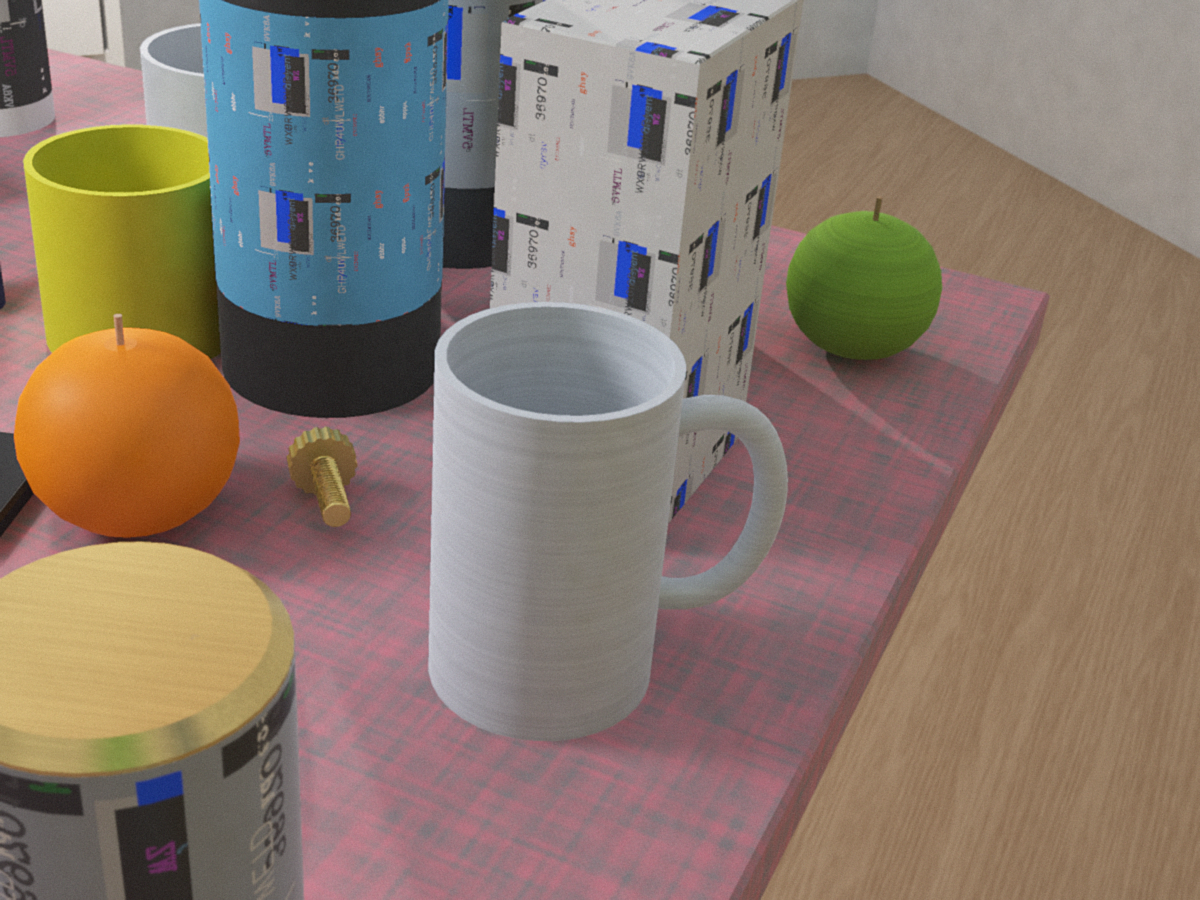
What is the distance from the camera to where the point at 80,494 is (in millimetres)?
483

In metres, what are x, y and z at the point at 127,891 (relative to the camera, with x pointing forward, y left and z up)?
(0.275, 0.085, -0.079)

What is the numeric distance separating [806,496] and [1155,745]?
1.44 meters

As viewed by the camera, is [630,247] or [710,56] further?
[630,247]

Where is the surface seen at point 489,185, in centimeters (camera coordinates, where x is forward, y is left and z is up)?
(69.8, 5.0, 12.0)

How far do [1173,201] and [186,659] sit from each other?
10.517 ft

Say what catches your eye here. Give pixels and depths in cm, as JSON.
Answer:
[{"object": "box", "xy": [647, 175], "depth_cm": 46.5}]

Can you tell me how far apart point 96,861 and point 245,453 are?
308 millimetres

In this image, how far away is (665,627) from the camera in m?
0.50

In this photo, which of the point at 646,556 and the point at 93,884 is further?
the point at 646,556

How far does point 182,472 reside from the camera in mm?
488

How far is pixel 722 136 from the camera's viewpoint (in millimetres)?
479

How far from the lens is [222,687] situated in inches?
10.79

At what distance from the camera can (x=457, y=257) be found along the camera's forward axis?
0.71m

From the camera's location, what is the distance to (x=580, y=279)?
19.39 inches

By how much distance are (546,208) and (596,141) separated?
0.098 feet

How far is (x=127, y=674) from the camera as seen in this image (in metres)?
0.28

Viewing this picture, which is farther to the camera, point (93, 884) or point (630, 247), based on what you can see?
point (630, 247)
